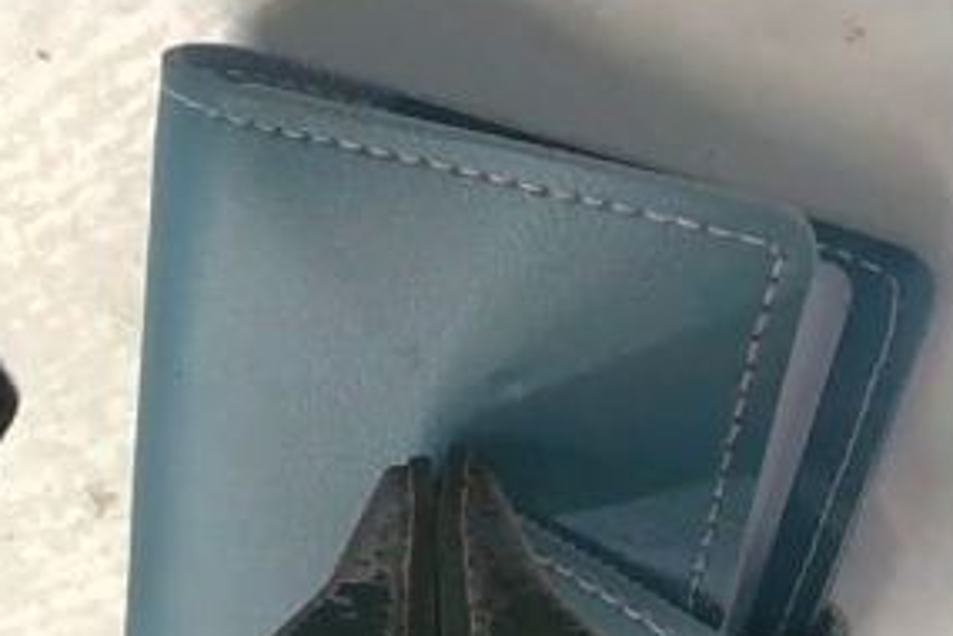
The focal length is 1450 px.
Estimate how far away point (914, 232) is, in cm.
14.1
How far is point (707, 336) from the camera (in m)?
0.139
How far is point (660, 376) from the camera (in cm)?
14.1
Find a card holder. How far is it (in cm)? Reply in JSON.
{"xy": [436, 282], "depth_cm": 14.6}
